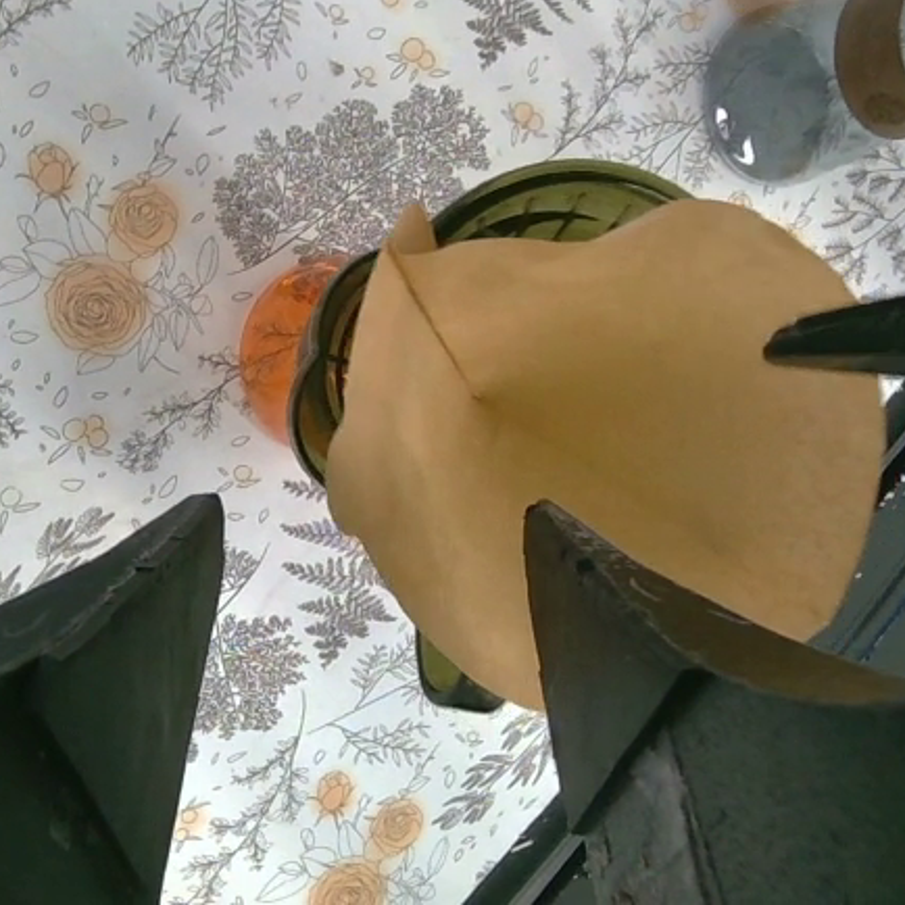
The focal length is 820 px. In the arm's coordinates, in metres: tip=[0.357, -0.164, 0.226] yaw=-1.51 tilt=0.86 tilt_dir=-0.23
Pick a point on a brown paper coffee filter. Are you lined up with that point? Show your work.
Brown paper coffee filter: pixel (593, 378)
Where the gripper would land if lowered vertically: (370, 517)
Gap right in the image ≈ 0.058 m
Gap up in the image ≈ 0.026 m
Image right, in the arm's axes = (cos(yaw), sin(yaw)) = (cos(-1.51), sin(-1.51)) = (0.061, -0.998)
Image up, in the arm's axes = (-sin(yaw), cos(yaw)) = (0.998, 0.061)
Move = gap right · image right + gap up · image up = 0.058 · (0.061, -0.998) + 0.026 · (0.998, 0.061) = (0.029, -0.056) m
Target = tip + move = (0.357, -0.164) + (0.029, -0.056) = (0.386, -0.220) m
Distance to move = √(0.029² + (-0.056)²) = 0.063 m
Lined up (within 0.02 m)? 0.063 ≥ 0.02, so no
